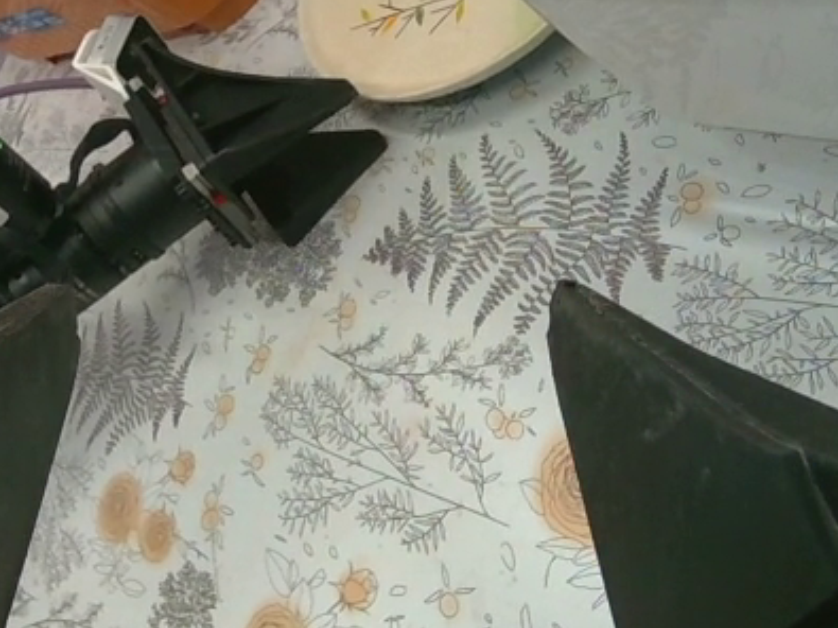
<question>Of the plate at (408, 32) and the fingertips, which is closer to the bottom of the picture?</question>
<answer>The fingertips.</answer>
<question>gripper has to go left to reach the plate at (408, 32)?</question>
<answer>No.</answer>
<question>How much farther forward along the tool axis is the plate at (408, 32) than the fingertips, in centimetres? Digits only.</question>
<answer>26.4</answer>
